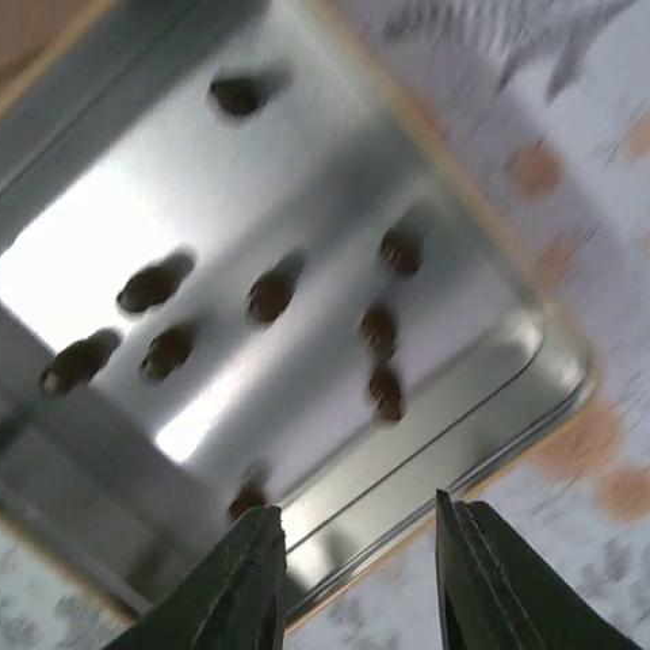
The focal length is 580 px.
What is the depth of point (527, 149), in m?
0.217
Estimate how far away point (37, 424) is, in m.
0.234
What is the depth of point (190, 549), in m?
0.255
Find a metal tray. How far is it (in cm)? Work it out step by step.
Location: (117, 175)
Opposite edges: (4, 517), (423, 135)
Span in pixels = sqrt((423 - 4)^2 + (517 - 135)^2) = 567 px
Real span ≈ 19.6 cm
Depth = focal length * real span / span in pixels = 580 * 19.6 / 567 = 20.0 cm
